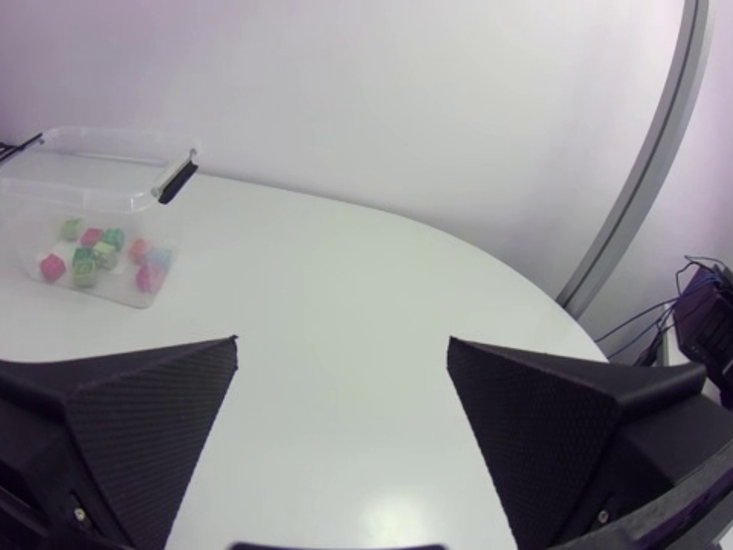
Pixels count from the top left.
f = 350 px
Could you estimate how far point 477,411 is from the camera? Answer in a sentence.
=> It's about 87 mm away.
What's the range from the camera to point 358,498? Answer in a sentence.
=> Its depth is about 286 mm.
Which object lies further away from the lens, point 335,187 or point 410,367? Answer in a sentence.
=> I think point 335,187.
